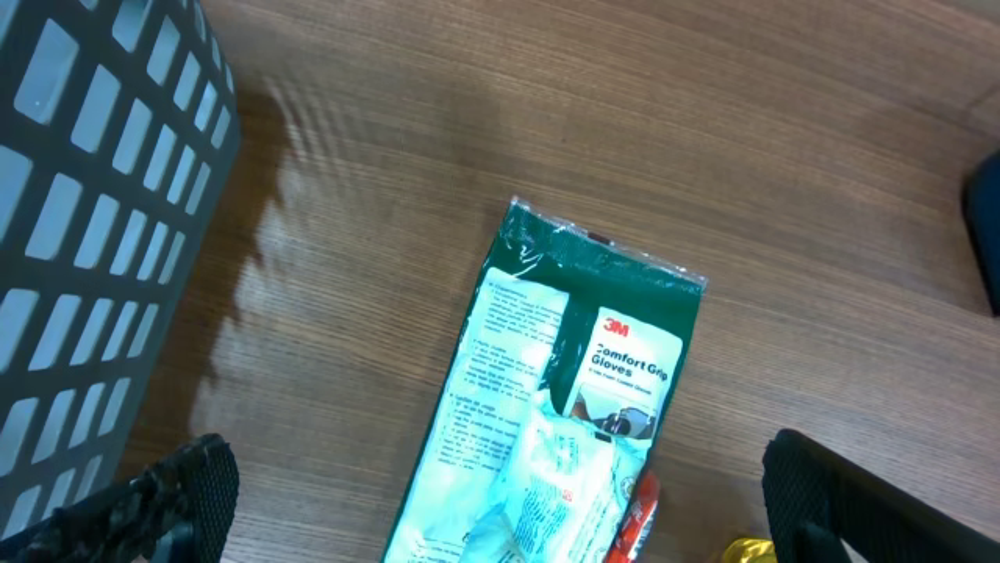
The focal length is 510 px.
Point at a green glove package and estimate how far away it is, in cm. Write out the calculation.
Location: (574, 341)
Edge pixels: (446, 378), (648, 448)
Span in pixels = √((648 − 446)² + (448 − 378)²) = 214 px
True span ≈ 12.5 cm
Depth = focal length × true span ÷ span in pixels = 510 × 12.5 ÷ 214 = 29.8 cm
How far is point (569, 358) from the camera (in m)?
0.298
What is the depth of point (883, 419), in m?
0.338
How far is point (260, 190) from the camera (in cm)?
30.3
